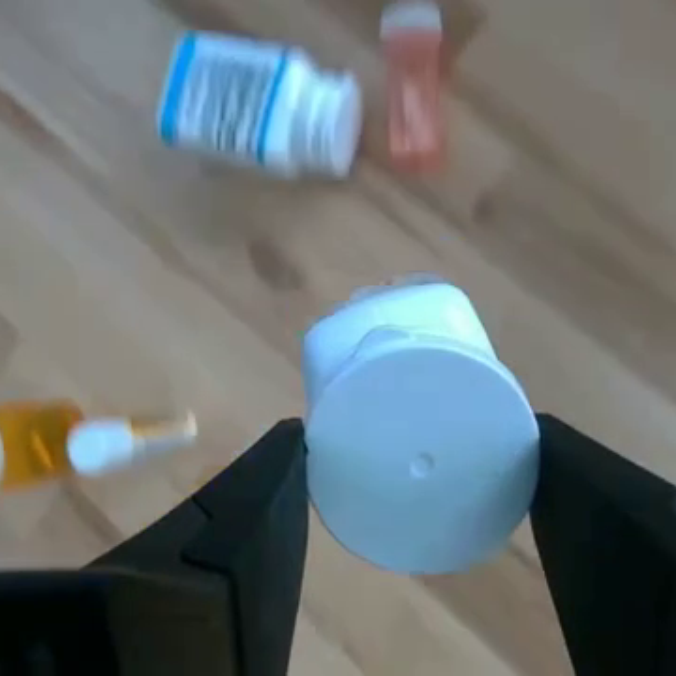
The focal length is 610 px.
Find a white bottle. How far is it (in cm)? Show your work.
Pixel: (256, 109)
Endpoints: (165, 77), (359, 131)
Apparent size = sqrt((359 - 165)^2 + (131 - 77)^2) = 201 px
Actual size ≈ 8.8 cm
Depth = focal length * actual size / apparent size = 610 * 8.8 / 201 = 26.7 cm
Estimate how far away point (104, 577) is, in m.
0.037
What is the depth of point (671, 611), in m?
0.062
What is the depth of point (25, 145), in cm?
33.2
